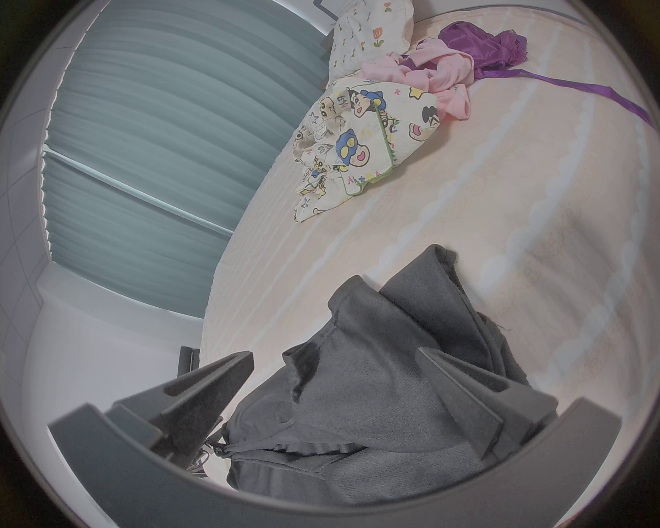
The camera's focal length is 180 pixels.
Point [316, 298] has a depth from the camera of 232mm.
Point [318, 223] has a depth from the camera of 293mm.
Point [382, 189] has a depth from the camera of 207mm.
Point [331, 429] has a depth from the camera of 125mm.
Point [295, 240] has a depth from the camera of 340mm.
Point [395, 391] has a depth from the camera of 108mm.
